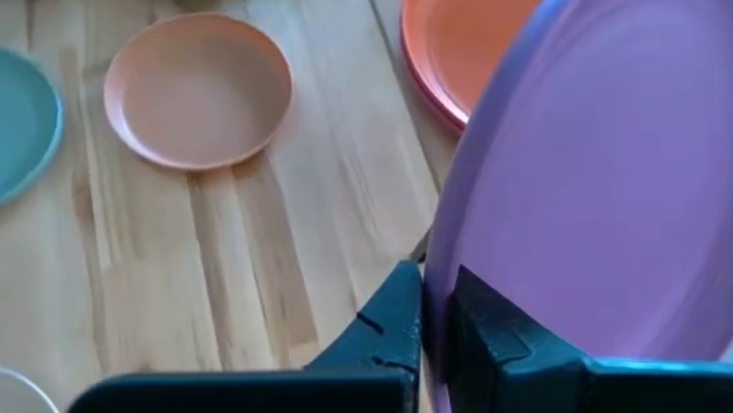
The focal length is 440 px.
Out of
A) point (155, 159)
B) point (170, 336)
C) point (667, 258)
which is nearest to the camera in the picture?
point (667, 258)

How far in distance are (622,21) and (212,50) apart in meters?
0.469

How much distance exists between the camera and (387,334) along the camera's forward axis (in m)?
0.068

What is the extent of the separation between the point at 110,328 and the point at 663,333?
42.0cm

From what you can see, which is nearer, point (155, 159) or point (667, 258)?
point (667, 258)

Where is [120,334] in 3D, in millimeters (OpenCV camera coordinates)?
(-218, 114, 400)

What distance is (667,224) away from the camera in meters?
0.173

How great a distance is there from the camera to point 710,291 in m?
0.186

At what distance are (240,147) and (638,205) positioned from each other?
0.391 m

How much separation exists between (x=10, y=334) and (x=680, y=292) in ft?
1.623

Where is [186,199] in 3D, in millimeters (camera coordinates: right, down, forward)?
(-178, -7, 445)

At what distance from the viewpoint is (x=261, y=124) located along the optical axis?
1.571 feet

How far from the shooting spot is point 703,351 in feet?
0.591

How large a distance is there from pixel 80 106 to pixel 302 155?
0.231 metres

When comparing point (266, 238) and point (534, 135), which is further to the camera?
point (266, 238)

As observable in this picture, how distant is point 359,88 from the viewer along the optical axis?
0.505 metres

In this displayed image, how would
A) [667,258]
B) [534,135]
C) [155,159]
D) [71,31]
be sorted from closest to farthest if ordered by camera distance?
1. [534,135]
2. [667,258]
3. [155,159]
4. [71,31]

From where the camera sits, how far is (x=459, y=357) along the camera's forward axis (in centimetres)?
7.9

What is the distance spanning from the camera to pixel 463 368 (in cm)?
7.7

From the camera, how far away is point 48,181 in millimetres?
437

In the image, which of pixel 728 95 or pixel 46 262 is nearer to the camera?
pixel 728 95

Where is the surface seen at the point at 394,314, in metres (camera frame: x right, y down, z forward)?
(0.005, 0.018, 0.075)

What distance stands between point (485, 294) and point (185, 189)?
41.8cm
